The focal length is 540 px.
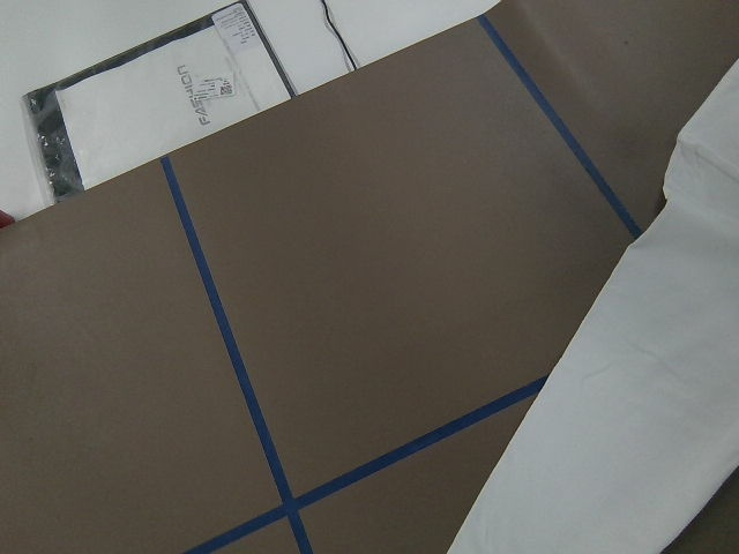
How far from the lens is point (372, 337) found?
51.1 centimetres

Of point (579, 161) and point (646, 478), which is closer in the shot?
point (646, 478)

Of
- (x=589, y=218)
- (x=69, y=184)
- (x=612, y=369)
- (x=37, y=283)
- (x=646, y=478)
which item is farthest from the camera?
(x=69, y=184)

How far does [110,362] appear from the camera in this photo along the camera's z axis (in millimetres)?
529

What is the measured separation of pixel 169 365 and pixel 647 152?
0.523m

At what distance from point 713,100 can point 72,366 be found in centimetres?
70.7

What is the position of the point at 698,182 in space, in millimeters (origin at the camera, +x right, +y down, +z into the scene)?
(322, -96, 525)

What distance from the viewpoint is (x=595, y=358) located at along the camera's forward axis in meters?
0.483

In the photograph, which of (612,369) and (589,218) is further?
(589,218)

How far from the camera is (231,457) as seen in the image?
48.6 cm

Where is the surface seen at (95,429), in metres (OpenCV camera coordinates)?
(-0.260, 0.142, 0.508)

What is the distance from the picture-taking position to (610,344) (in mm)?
486

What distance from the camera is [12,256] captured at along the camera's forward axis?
0.581 m

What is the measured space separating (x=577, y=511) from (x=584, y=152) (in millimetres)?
345

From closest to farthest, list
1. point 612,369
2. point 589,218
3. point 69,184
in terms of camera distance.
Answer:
point 612,369, point 589,218, point 69,184

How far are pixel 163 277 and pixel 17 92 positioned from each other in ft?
1.581

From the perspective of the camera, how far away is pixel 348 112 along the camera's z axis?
600mm

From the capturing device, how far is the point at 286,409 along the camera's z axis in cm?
49.6

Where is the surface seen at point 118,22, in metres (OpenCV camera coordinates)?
(-0.387, -0.396, 0.822)

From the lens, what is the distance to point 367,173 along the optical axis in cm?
57.2

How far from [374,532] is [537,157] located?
39.4cm

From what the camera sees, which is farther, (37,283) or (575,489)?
(37,283)

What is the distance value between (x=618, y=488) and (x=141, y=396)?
0.435m
